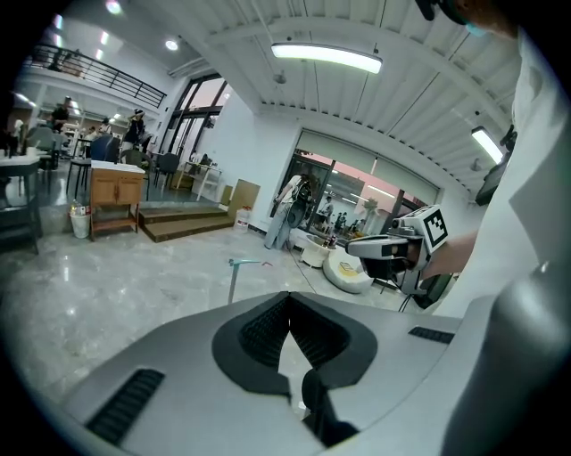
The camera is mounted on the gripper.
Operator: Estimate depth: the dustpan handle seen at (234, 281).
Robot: About 50.3 centimeters from the camera.
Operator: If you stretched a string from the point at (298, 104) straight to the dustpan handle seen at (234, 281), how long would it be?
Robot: My estimate is 339.5 centimeters.
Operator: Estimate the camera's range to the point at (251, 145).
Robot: Somewhere near 293.9 centimeters.
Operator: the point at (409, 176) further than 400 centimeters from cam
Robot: No.
